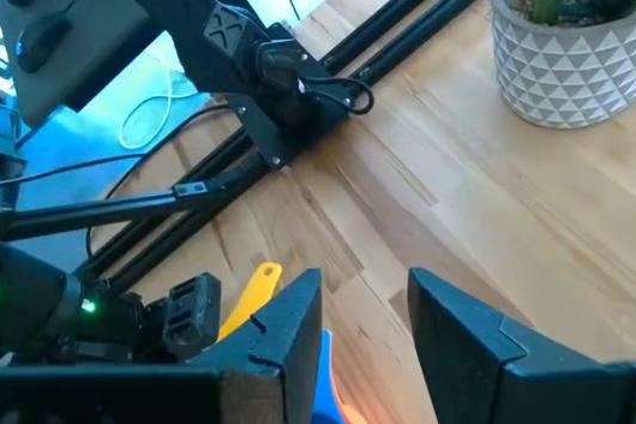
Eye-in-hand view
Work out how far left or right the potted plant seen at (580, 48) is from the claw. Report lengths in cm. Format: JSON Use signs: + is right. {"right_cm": 16.4}
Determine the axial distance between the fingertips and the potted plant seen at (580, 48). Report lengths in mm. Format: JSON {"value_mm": 201}
